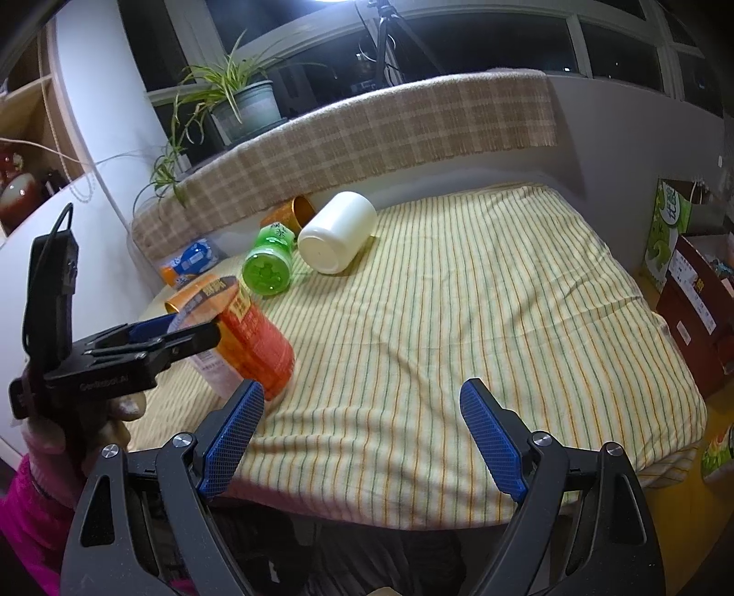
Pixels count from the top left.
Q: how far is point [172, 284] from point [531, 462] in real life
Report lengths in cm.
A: That's roughly 62.0 centimeters.
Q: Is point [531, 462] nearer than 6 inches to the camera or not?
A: Yes
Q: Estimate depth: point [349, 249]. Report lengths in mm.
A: It's roughly 315 millimeters from the lens.
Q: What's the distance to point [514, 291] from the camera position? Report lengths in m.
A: About 0.224 meters from the camera.
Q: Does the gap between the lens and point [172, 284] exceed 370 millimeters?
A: Yes
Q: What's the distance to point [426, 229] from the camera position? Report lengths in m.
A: That's 0.351 meters.
